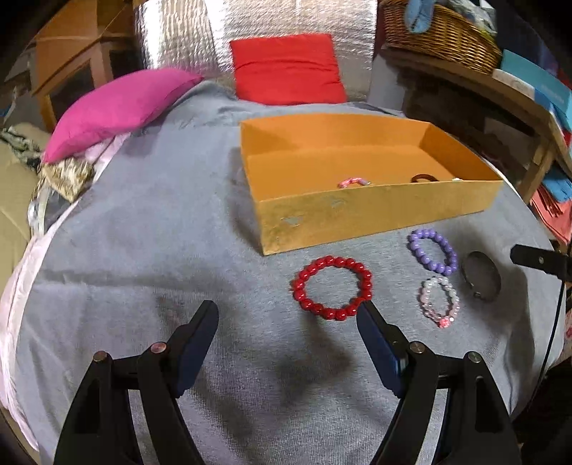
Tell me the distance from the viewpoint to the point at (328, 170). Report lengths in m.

The camera is 0.285m from the point at (328, 170).

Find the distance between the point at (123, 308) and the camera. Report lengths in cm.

It's 16.0cm away.

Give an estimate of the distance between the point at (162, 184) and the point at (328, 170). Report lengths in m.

Best guess: 0.246m.

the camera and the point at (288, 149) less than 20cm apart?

No.

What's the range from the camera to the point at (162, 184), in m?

Roughly 0.289m.

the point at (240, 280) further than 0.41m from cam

No.

